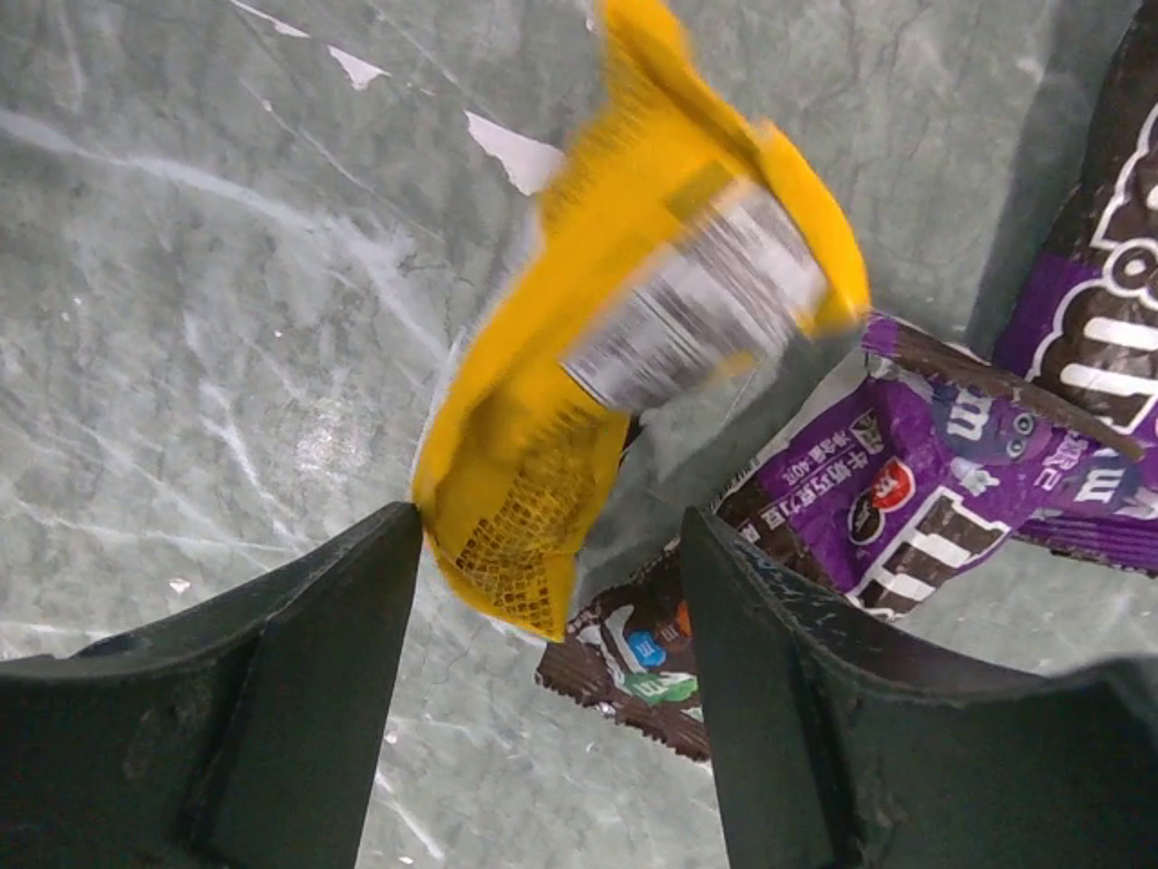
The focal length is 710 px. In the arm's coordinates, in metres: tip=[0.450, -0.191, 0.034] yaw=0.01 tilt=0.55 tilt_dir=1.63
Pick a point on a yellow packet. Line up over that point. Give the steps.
Yellow packet: pixel (697, 245)
Going straight down, the gripper lands at: (586, 490)
Gap right in the picture ≈ 0.017 m
Gap up in the picture ≈ 0.059 m
Picture right, in the arm's axes = (cos(yaw), sin(yaw)) = (cos(0.01), sin(0.01)) = (1.000, 0.010)
Picture up, in the arm's axes = (-sin(yaw), cos(yaw)) = (-0.010, 1.000)
Move = gap right * picture right + gap up * picture up = 0.017 * (1.000, 0.010) + 0.059 * (-0.010, 1.000) = (0.016, 0.059) m
Goal = tip + move = (0.450, -0.191) + (0.016, 0.059) = (0.466, -0.132) m
Distance to move = sqrt(0.016^2 + 0.059^2) = 0.061 m
Lined up before moving (within 0.02 m)? 0.061 >= 0.02, so no
